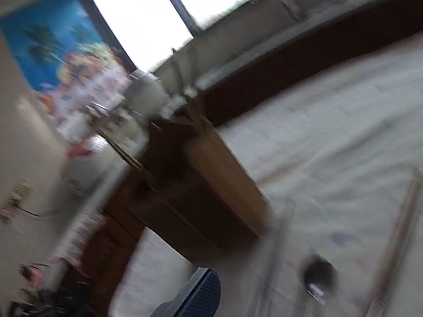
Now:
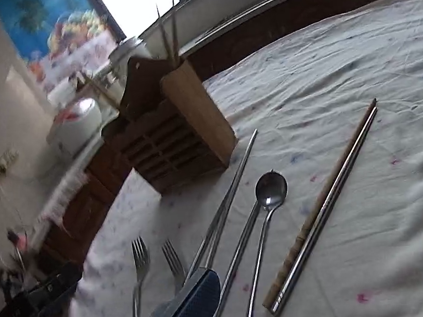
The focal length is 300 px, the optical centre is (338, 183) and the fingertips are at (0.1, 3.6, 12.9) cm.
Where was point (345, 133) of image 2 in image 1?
[389, 211]
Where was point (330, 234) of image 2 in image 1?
out of view
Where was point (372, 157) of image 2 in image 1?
[422, 241]
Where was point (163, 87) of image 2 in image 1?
[189, 156]
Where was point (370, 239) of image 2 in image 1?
out of view
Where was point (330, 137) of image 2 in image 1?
[374, 214]
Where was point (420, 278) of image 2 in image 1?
out of view
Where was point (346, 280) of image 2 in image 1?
out of view
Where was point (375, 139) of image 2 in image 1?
out of view
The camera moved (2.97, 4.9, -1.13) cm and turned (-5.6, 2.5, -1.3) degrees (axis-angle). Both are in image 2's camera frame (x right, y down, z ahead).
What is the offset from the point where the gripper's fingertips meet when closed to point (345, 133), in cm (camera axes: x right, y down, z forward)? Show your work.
In image 1: (389, 211)
Lens distortion: small
Corrected for the turn = (389, 211) rotated by (5.6, -2.5, 1.3) degrees = (375, 182)
Parallax in y = 182 − 133 = 49 px
Pixels from centre = 182 − 183 = -1 px
Depth = (focal length × move down − pixels from centre × move ahead) ÷ parallax = (300 × 4.9 − (-1) × (-1.13)) ÷ 49 = (1470 − 1.13) ÷ 49 = 1468.87 ÷ 49 = 30.0 cm
Right of the camera = (x − centre x) × depth ÷ focal length = (345 − 338) × 30.0 ÷ 300 = 0.7 cm
Down from the camera = (y − centre y) × depth ÷ focal length = (133 − 183) × 30.0 ÷ 300 = -5.0 cm
From the fingertips = (right, down, depth) − fingertips = (0.7, -5.0, 30.0) − (0.1, 3.6, 12.9) = (0.6, -8.6, 17.1) cm
Would closing now pinch that exact spot? no
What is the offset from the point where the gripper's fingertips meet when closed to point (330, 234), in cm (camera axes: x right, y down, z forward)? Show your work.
In image 1: out of view, so can't triangulate
Depth by eye ≈ 21.6 cm
Right of the camera = (x − centre x) × depth ÷ focal length = (330 − 338) × 21.6 ÷ 300 = -0.6 cm
Down from the camera = (y − centre y) × depth ÷ focal length = (234 − 183) × 21.6 ÷ 300 = 3.7 cm
From the fingertips = (right, down, depth) − fingertips = (-0.6, 3.7, 21.6) − (0.1, 3.6, 12.9) = (-0.7, 0.1, 8.7) cm
Would closing now pinch that exact spot? no
